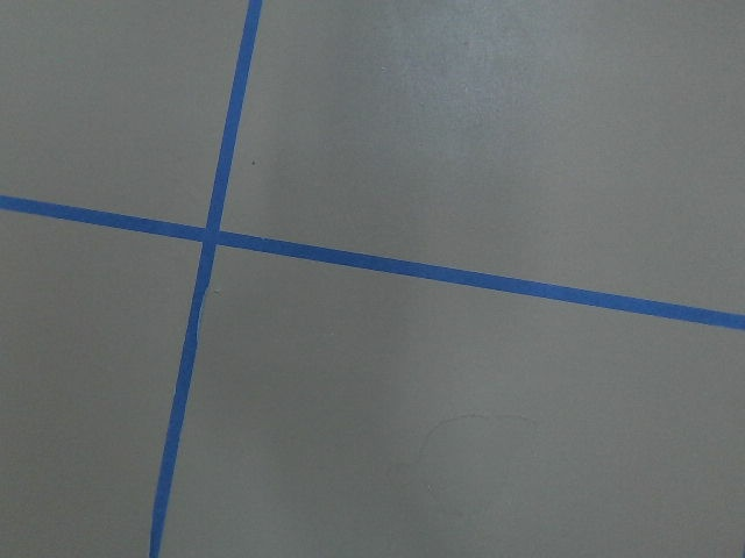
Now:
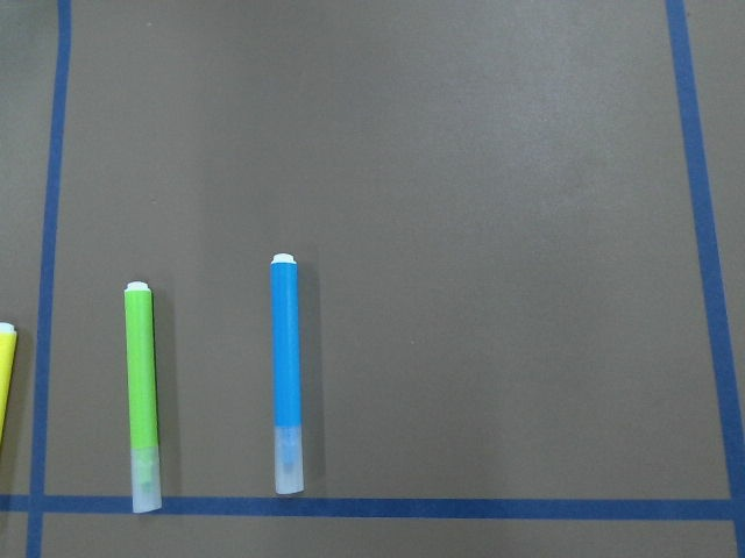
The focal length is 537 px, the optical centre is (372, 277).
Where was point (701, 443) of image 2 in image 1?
[198, 189]
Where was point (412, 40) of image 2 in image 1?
out of view
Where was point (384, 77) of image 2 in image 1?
out of view
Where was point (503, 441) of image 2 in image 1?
[68, 165]
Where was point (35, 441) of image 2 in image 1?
out of view
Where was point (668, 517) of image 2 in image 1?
[163, 234]
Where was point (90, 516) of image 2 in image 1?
out of view
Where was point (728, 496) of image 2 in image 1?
[204, 226]
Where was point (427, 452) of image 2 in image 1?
[15, 164]
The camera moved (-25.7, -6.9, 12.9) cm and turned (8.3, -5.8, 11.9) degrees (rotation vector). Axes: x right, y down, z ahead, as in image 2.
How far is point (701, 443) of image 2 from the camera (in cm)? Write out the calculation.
Same point in image 1: (198, 189)
Lens distortion: small
With the camera's turn undone = (198, 189) rotated by (-8.3, 5.8, -11.9) degrees = (251, 299)
Parallax in x = 251 - 701 = -450 px
Pixels from centre = 251 - 372 = -121 px
Depth = (focal length * move right - pixels from centre * move ahead) / parallax = (537 * (-25.7) - (-121) * 12.9) / (-450) = (-13800.9 - (-1560.9)) / (-450) = -12240 / (-450) = 27.2 cm
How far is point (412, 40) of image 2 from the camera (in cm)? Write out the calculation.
Same point in image 1: out of view, so can't triangulate
Depth by eye: about 33.7 cm
